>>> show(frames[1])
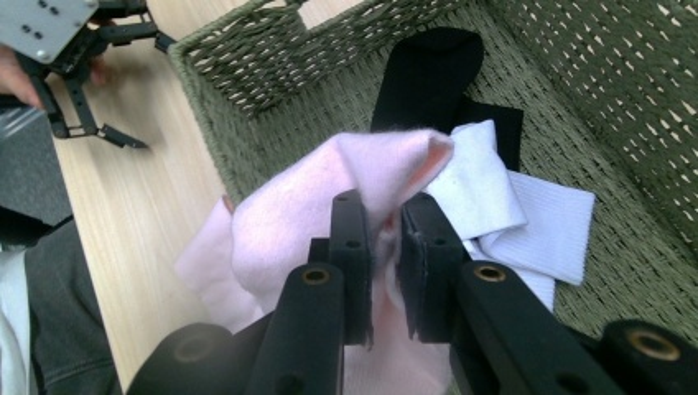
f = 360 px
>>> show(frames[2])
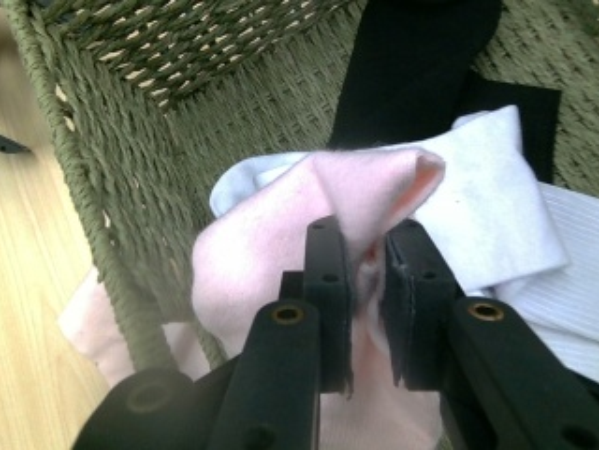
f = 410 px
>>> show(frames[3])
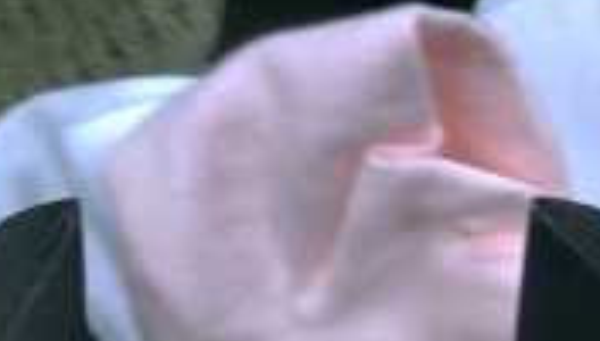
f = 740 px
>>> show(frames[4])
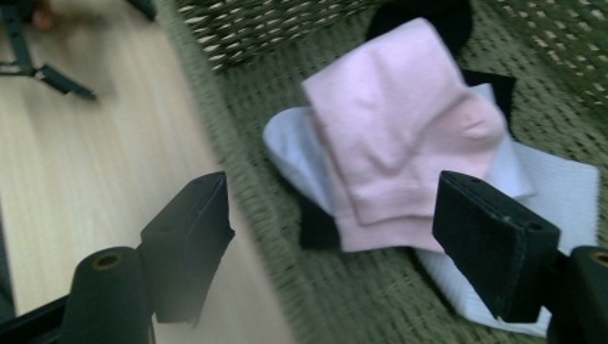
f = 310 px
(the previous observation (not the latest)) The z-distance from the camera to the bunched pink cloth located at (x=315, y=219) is 14 centimetres.
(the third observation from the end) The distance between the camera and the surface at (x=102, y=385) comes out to 26 centimetres.
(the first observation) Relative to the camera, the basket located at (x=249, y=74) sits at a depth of 28 centimetres.
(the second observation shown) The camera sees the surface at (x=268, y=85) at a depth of 26 centimetres.
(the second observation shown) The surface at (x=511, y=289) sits 18 centimetres from the camera.
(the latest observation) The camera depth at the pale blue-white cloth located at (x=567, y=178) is 21 centimetres.
